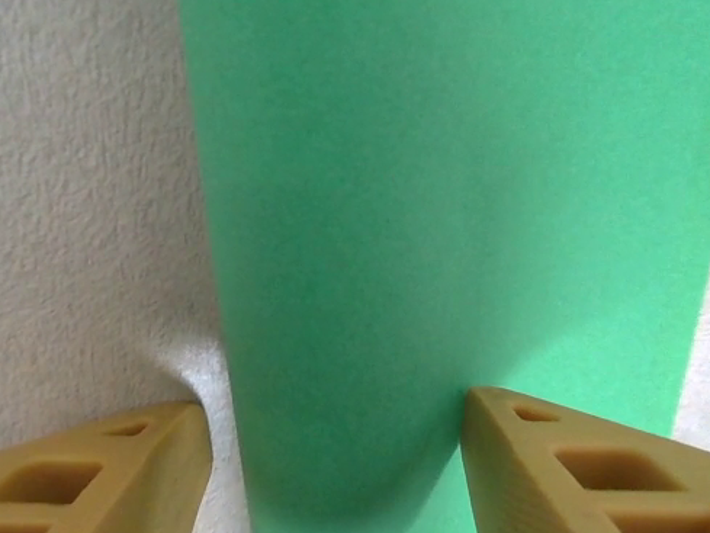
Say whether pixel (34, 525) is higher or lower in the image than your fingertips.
lower
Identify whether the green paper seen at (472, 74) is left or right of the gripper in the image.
right
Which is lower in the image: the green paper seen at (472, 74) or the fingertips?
the fingertips
